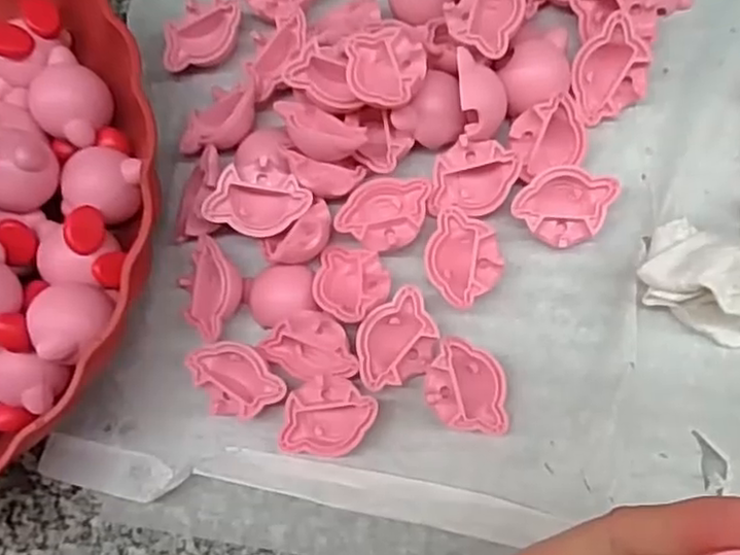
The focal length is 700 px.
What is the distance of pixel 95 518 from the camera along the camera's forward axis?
0.875ft

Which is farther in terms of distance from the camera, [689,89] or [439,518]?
[689,89]

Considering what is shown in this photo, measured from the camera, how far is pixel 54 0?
0.964 ft

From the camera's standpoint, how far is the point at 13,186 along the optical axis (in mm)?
260

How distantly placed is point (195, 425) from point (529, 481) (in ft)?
0.412

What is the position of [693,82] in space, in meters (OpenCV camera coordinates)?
(0.124, -0.074, 0.262)

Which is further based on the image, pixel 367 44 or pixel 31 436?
pixel 367 44

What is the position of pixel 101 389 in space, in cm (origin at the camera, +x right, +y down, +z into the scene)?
(-10.3, 4.4, 27.9)

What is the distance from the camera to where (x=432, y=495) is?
0.239m

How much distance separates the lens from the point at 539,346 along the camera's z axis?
249 millimetres

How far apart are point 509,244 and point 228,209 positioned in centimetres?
10.6

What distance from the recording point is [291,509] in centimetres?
25.3

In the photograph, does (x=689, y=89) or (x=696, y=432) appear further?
(x=689, y=89)

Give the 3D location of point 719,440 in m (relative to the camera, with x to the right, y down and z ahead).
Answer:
(0.122, 0.057, 0.229)

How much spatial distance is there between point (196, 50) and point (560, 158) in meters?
0.153

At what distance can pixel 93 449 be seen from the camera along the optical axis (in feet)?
0.888

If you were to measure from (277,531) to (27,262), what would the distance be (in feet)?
0.438

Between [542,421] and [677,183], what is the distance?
3.99 inches

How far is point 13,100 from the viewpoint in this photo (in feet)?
0.942

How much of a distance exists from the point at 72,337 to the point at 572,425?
17.2cm

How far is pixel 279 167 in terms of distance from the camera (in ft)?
0.880
